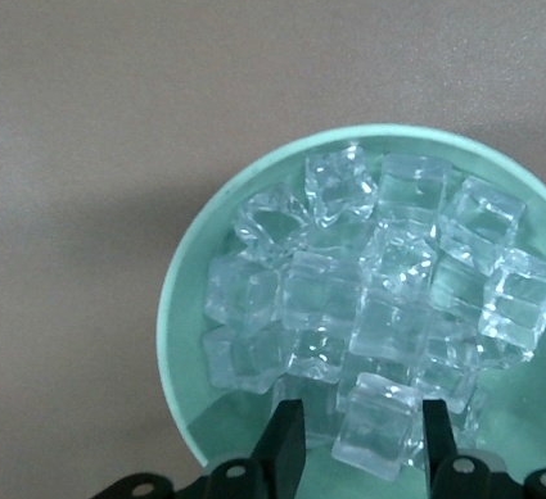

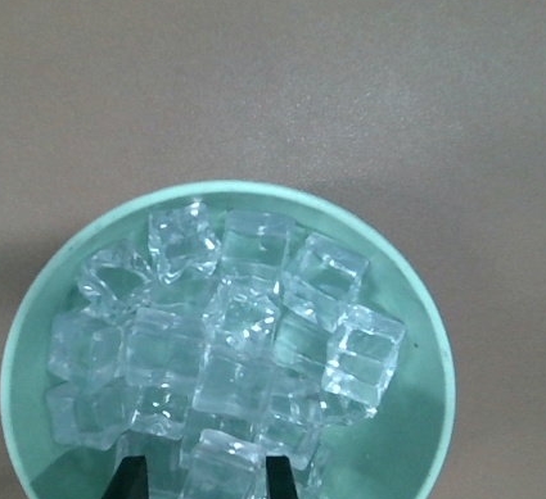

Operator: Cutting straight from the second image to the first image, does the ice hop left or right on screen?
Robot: Right.
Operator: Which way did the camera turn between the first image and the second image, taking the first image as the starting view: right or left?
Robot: Right.
